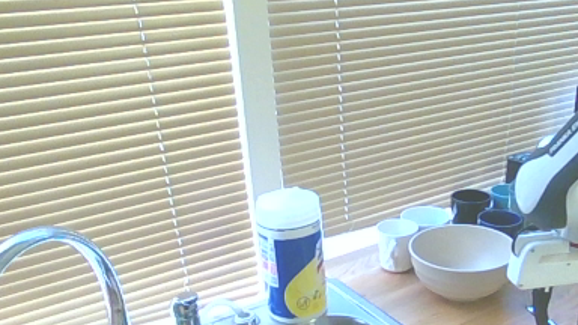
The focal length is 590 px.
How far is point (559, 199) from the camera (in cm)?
67.7
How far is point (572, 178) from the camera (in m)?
0.64
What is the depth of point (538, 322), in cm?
90.1
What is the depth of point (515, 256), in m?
0.84
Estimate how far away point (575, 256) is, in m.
0.85
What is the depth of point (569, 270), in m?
0.85
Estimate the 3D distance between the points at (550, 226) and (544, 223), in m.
0.01
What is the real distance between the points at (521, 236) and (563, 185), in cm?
18.5
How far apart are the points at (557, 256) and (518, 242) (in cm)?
6.1
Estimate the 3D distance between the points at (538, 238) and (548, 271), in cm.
5.2
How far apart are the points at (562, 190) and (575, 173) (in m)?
0.03
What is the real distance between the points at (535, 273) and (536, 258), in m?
0.02
